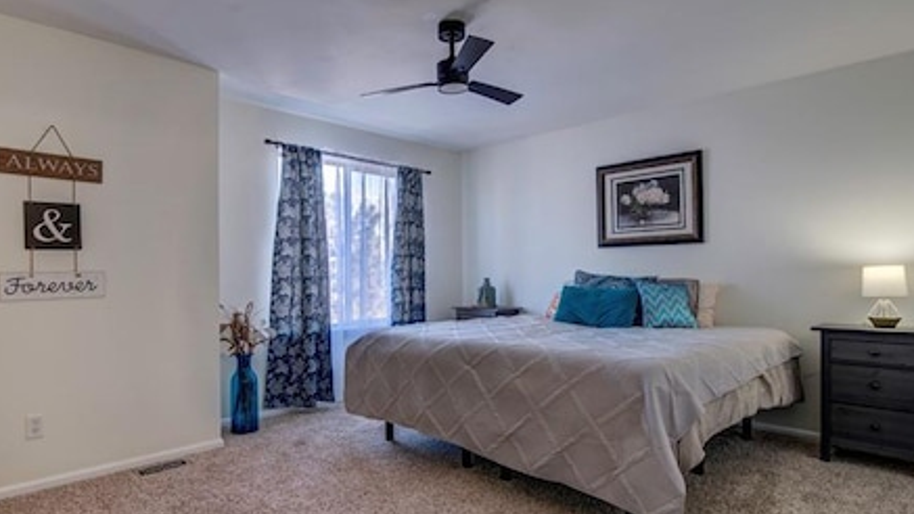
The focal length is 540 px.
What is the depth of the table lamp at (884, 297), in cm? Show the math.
Edge pixels: (884, 264), (884, 328)
True size: about 36.9 cm
Apparent size = 328 - 264 = 64 px
Distance from the camera = focal length * true size / apparent size = 540 * 36.9 / 64 = 311.3 cm
